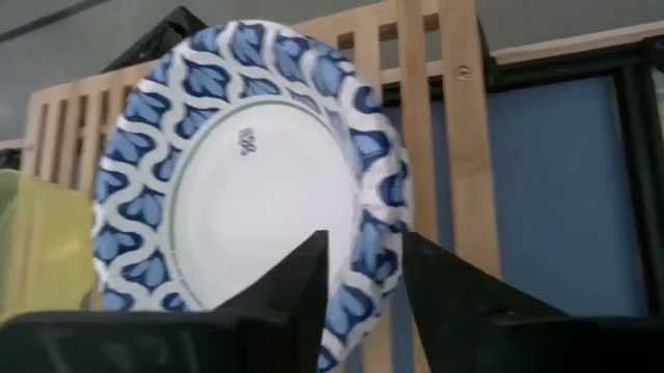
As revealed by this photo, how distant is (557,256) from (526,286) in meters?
0.04

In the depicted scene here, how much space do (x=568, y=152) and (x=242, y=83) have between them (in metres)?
0.29

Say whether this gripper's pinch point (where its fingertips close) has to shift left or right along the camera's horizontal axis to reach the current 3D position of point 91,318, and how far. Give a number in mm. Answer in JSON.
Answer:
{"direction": "left", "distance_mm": 36}

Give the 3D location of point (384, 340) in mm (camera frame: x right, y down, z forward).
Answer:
(29, 86, 188)

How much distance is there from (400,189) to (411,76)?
0.08m

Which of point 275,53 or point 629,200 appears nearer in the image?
point 275,53

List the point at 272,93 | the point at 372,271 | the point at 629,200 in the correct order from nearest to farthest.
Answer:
the point at 372,271 → the point at 272,93 → the point at 629,200

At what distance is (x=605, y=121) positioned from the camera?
30.2 cm

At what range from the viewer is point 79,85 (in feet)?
0.96

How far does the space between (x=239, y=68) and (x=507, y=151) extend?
26.2 cm

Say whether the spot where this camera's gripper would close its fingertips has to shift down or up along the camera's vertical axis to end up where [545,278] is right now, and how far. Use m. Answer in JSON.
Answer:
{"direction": "down", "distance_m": 0.063}

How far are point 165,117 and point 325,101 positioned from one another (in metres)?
0.10

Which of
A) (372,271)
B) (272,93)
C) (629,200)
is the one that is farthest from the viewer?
(629,200)

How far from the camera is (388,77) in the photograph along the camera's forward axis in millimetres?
211

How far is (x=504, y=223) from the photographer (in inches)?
12.51

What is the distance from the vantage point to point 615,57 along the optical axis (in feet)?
1.00

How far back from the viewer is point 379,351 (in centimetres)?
18.8

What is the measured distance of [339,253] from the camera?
17.7cm

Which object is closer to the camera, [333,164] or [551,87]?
[333,164]

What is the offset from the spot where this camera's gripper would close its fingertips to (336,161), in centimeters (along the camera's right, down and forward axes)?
(-0.9, -3.3, 7.9)

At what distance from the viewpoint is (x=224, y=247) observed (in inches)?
8.08

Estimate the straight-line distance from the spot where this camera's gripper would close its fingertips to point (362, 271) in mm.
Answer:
37

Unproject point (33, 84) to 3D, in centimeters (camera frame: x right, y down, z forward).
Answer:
(-144.2, -49.8, 160.0)

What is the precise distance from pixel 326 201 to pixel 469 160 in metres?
0.08

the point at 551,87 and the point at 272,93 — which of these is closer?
the point at 272,93

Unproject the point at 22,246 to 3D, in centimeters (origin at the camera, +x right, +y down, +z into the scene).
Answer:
(-23.1, 4.3, 24.7)

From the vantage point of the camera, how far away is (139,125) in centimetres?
20.1
